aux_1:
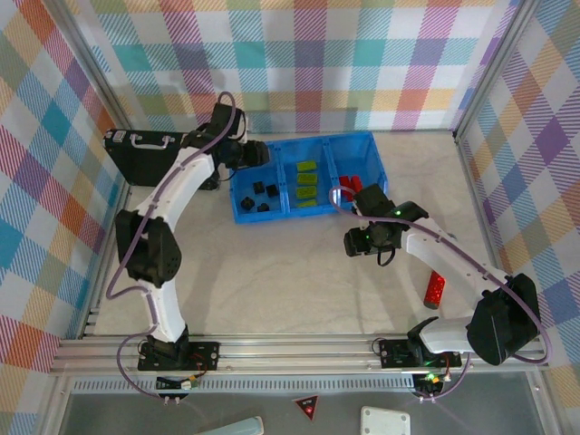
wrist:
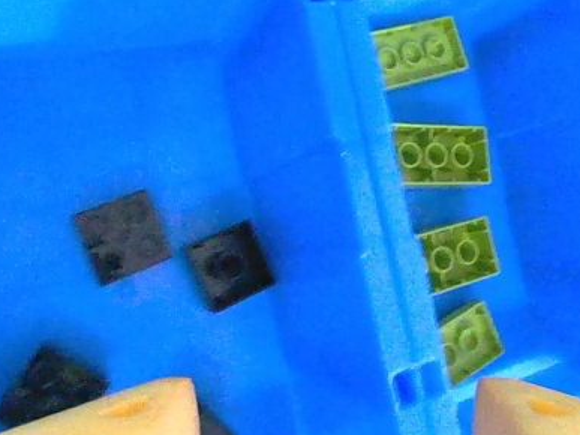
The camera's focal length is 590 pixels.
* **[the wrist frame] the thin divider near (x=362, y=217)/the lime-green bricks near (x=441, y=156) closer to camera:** the thin divider
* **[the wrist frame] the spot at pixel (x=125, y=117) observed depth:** 10.9 inches
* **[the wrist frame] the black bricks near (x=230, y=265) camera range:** 10.8 inches
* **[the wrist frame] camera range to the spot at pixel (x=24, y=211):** 10.2 inches
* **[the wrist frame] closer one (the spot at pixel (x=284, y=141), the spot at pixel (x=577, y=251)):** the spot at pixel (x=284, y=141)
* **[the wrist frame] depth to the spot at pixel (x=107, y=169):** 10.7 inches
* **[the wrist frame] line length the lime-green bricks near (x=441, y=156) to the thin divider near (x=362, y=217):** 5.3 inches
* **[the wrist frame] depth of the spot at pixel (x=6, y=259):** 10.1 inches
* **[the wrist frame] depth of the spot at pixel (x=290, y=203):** 9.5 inches
